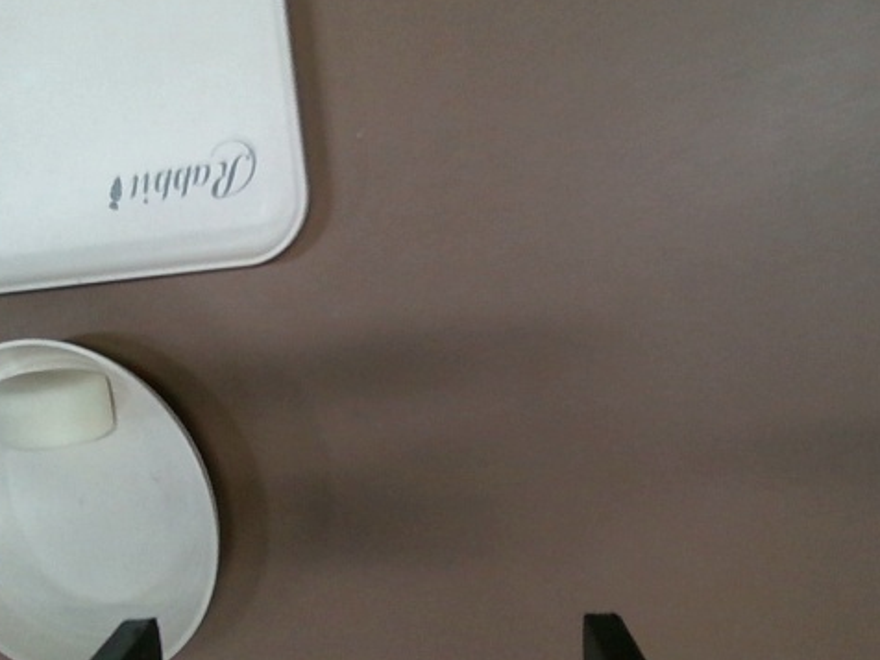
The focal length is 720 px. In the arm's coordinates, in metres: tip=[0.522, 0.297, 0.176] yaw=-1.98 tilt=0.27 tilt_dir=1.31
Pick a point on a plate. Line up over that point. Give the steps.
Plate: pixel (60, 544)
Going straight down, the gripper lands at: (499, 431)
Offset right in the picture: about -0.249 m
Offset up in the picture: about -0.077 m
Picture right, in the arm's axes = (cos(yaw), sin(yaw)) = (cos(-1.98), sin(-1.98)) = (-0.398, -0.917)
Picture up, in the arm's axes = (-sin(yaw), cos(yaw)) = (0.917, -0.398)
Move = offset right * picture right + offset up * picture up = -0.249 * (-0.398, -0.917) + (-0.077) * (0.917, -0.398) = (0.028, 0.259) m
Goal = tip + move = (0.522, 0.297) + (0.028, 0.259) = (0.550, 0.556) m
Distance to move = sqrt(0.028^2 + 0.259^2) = 0.261 m
Lined up before the move (within 0.02 m)? 0.261 >= 0.02, so no
